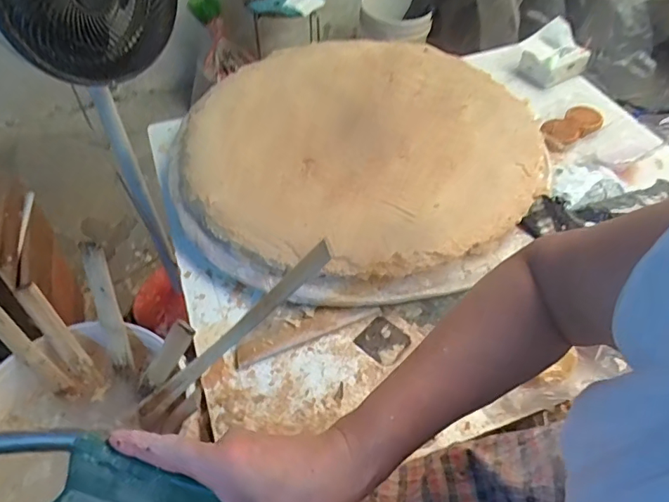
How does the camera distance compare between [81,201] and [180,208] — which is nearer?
[180,208]

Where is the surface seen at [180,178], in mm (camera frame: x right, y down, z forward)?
(-265, -124, 857)

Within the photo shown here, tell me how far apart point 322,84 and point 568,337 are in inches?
30.23

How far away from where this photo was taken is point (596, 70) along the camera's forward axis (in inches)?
73.39

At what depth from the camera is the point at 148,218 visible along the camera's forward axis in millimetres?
1201

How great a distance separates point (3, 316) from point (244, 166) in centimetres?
40.3

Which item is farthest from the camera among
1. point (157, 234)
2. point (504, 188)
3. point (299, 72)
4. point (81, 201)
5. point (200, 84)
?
point (200, 84)

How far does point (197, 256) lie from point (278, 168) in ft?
0.655

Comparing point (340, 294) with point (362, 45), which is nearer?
point (340, 294)

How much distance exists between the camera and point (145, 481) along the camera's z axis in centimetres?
31.8

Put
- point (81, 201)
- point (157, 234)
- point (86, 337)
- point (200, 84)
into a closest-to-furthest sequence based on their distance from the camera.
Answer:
point (86, 337)
point (157, 234)
point (81, 201)
point (200, 84)

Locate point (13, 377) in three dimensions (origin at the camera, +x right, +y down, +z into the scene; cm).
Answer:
(-43.1, 17.0, 66.6)

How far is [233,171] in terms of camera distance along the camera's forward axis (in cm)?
81.5

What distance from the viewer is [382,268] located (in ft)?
2.324

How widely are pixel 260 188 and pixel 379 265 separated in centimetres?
24.2

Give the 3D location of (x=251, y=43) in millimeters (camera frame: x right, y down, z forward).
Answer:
(-351, -876, 2097)

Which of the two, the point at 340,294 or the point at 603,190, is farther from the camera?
the point at 603,190

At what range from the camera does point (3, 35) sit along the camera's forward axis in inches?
27.78

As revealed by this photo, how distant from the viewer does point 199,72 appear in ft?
6.967

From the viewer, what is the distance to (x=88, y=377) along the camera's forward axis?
0.713 meters

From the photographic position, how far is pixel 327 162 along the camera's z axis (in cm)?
85.1

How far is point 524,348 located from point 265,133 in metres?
0.637

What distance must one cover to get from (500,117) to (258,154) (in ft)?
1.437
